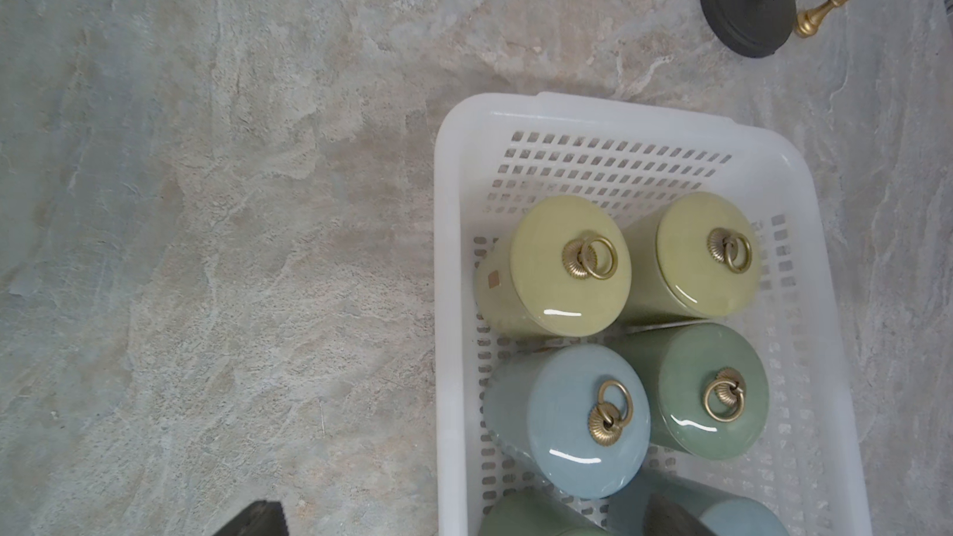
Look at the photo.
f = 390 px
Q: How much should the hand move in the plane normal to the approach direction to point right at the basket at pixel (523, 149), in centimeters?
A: 3.4 centimeters right, 4.9 centimeters up.
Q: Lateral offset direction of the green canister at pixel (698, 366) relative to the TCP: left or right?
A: Right.
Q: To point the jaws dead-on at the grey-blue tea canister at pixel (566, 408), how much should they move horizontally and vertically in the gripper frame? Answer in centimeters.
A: 5.2 centimeters right, 6.3 centimeters down.
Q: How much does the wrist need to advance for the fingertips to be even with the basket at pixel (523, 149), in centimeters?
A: 19.5 centimeters.
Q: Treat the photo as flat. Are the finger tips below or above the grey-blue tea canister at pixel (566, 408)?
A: Below.
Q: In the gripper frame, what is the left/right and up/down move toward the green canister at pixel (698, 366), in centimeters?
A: 13.9 centimeters right, 6.0 centimeters down.
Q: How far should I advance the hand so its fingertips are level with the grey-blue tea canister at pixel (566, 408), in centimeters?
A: 10.0 centimeters.
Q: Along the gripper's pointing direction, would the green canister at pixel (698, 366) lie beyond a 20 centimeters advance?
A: No.
